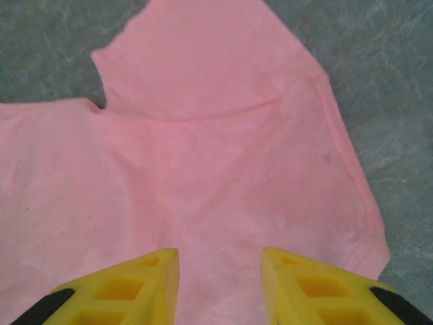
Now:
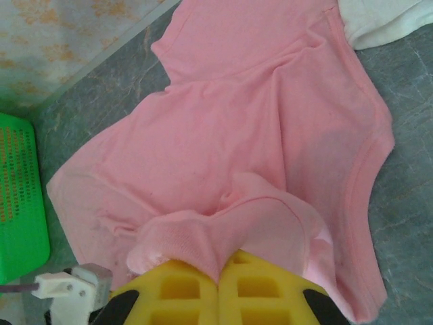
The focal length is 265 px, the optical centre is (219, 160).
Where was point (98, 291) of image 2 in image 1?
out of view
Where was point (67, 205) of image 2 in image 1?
out of view
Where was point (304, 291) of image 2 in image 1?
on the gripper
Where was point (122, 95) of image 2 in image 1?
[44, 19]
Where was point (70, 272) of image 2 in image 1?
out of view
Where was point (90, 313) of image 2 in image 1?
out of view
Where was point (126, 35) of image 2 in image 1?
out of view
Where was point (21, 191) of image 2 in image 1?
out of view
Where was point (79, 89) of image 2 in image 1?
out of view
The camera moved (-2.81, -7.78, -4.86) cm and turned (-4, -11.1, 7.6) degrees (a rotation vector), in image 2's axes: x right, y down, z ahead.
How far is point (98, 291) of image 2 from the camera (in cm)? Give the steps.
In image 1: out of view, so can't triangulate
Depth ≈ 28.5 cm
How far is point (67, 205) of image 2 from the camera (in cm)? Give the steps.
In image 1: out of view, so can't triangulate
Depth ≈ 50.0 cm
